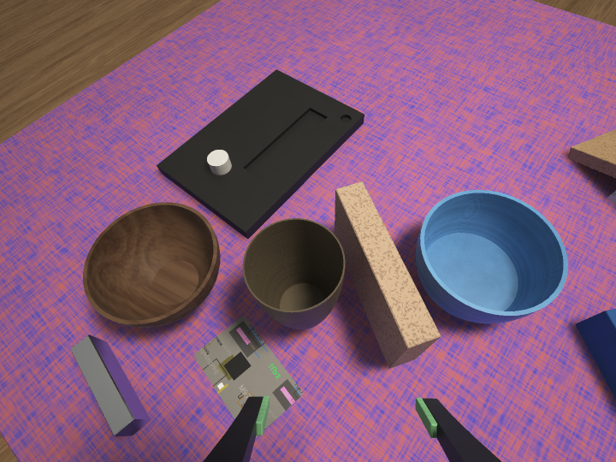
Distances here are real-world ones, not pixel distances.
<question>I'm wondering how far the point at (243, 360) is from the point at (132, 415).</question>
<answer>about 8.9 centimeters</answer>
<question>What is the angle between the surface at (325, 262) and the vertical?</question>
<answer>about 8°</answer>
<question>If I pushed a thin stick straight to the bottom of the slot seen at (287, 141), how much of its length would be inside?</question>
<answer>about 0.4 centimeters</answer>
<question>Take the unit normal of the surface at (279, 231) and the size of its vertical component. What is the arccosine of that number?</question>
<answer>about 88°</answer>
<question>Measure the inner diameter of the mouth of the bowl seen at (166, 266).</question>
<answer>about 10.4 centimeters</answer>
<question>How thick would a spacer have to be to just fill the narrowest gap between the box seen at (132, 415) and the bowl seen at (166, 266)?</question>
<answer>about 2.6 centimeters</answer>
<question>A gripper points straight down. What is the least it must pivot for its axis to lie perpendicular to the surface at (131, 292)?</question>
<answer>about 48°</answer>
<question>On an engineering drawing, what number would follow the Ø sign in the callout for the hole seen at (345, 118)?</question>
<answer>about 1.3 centimeters</answer>
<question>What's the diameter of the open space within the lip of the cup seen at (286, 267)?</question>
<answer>about 6.8 centimeters</answer>
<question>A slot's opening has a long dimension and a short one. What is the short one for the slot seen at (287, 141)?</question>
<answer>about 2.7 centimeters</answer>
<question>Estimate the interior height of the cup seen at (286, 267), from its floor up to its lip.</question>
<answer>about 9.4 centimeters</answer>
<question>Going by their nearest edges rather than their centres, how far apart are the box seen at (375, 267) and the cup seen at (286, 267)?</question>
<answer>about 1.6 centimeters</answer>
